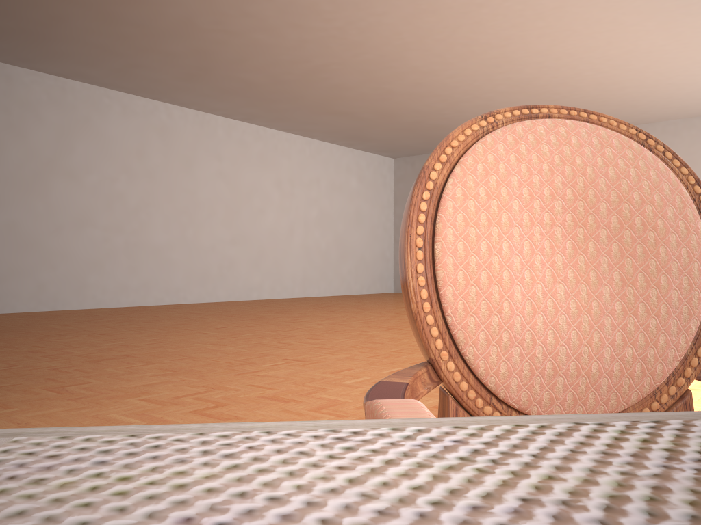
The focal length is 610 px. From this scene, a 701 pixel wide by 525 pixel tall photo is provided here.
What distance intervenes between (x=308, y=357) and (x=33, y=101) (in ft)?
25.9

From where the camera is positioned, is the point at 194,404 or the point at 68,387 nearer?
the point at 194,404

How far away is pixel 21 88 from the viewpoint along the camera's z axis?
9.90 m

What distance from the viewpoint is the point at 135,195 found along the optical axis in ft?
37.7

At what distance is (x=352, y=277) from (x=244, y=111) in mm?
5729

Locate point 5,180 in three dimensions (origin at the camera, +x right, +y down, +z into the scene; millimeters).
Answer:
(-5522, -1437, 9705)

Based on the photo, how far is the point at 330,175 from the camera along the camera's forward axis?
52.1 feet

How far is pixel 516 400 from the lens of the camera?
26.5 inches

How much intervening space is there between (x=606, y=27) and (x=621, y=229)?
8806mm

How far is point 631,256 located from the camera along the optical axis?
688 mm

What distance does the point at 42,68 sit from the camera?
992 cm

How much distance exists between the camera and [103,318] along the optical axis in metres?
8.68

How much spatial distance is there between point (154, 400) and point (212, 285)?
9757 mm

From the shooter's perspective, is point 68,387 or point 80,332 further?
point 80,332

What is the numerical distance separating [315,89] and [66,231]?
504 cm

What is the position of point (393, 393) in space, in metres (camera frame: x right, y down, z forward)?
(0.04, 0.12, 0.58)

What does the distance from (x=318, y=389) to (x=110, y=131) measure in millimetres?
9179

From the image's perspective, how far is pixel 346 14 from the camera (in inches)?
307

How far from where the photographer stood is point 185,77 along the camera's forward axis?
10408mm

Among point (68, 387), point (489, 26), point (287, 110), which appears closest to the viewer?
point (68, 387)

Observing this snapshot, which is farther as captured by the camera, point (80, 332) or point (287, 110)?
point (287, 110)

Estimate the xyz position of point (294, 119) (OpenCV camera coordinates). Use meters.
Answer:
(-1.25, -3.31, 13.38)

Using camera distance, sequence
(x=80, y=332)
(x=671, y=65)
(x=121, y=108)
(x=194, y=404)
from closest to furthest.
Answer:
1. (x=194, y=404)
2. (x=80, y=332)
3. (x=671, y=65)
4. (x=121, y=108)
